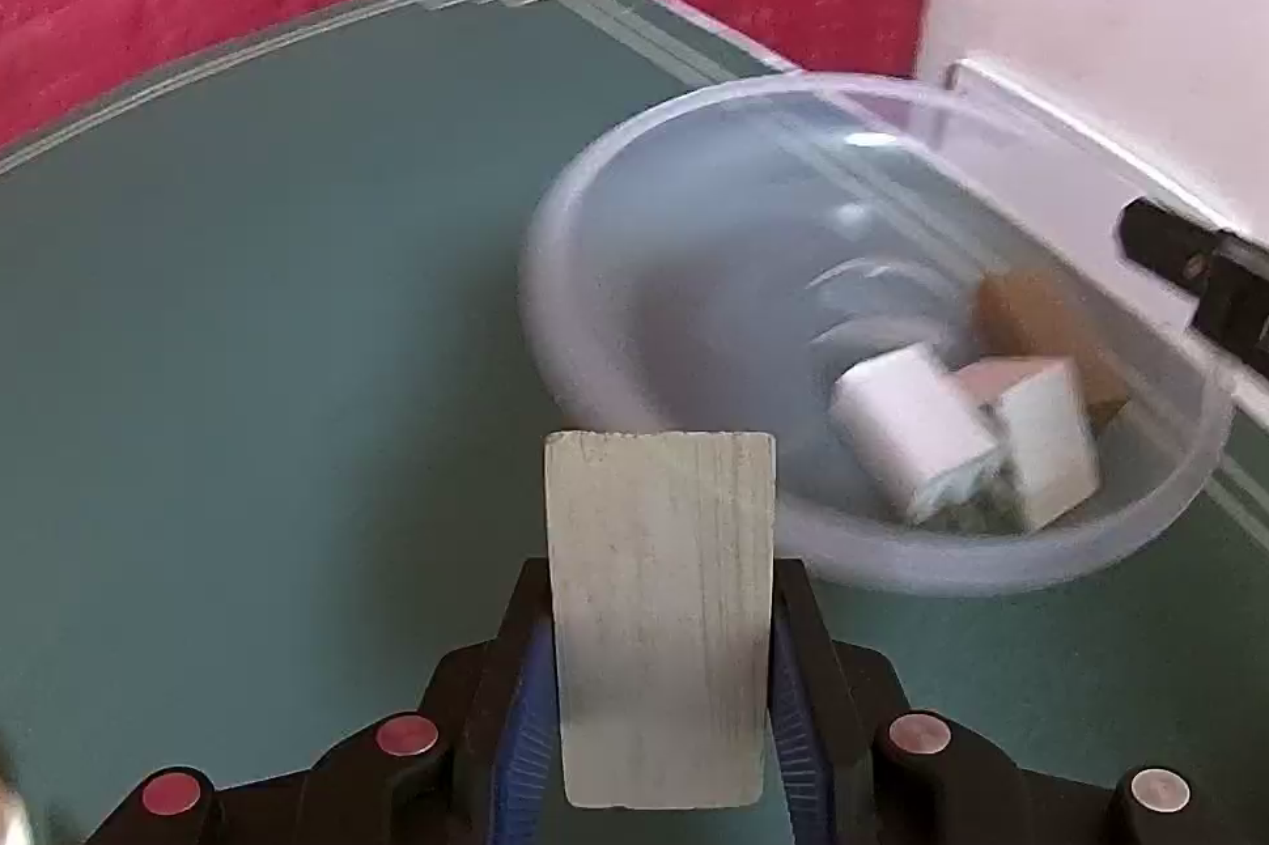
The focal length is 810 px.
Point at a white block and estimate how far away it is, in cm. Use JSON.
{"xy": [902, 411], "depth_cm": 20.8}
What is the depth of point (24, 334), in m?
0.258
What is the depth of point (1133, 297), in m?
0.271
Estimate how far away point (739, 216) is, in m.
0.295
